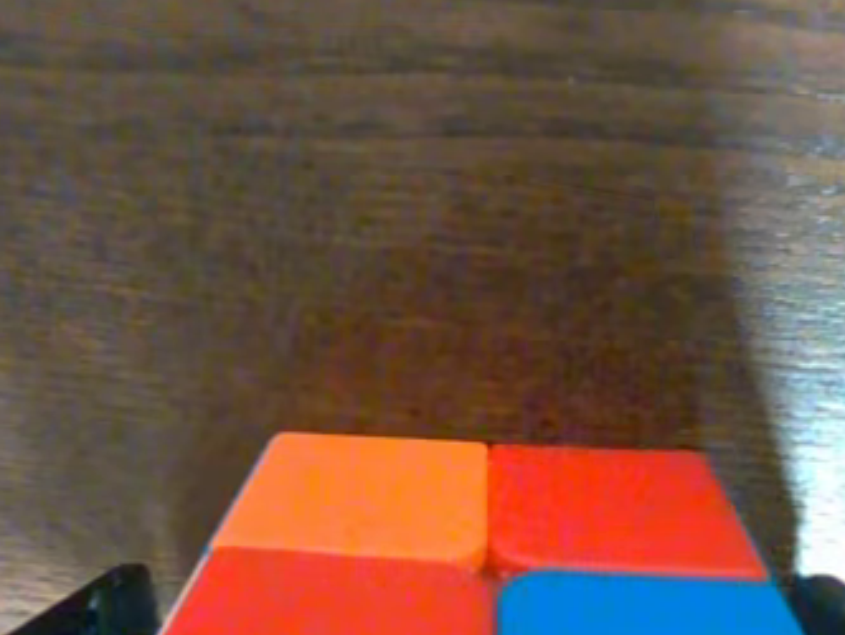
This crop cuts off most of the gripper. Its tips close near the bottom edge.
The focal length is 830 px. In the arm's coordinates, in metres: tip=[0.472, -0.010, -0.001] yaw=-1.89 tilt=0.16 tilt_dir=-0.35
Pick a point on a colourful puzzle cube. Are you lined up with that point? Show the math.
Colourful puzzle cube: at (488, 615)
Going straight down, the gripper lands at: (478, 583)
Error right in the image: about 0.000 m
Error up in the image: about 0.019 m (measured in the arm's xy plane; from this camera angle, the point appears below the landing spot)
Image right, in the arm's axes = (cos(yaw), sin(yaw)) = (cos(-1.89), sin(-1.89)) = (-0.314, -0.949)
Image up, in the arm's axes = (-sin(yaw), cos(yaw)) = (0.949, -0.314)
Move = error right * image right + error up * image up = 0.000 * (-0.314, -0.949) + 0.019 * (0.949, -0.314) = (0.018, -0.006) m
Target = tip + move = (0.472, -0.010) + (0.018, -0.006) = (0.490, -0.016) m
Length of the move = sqrt(0.018^2 + (-0.006)^2) = 0.019 m
Lined up (within 0.02 m)? 0.019 < 0.02, so yes
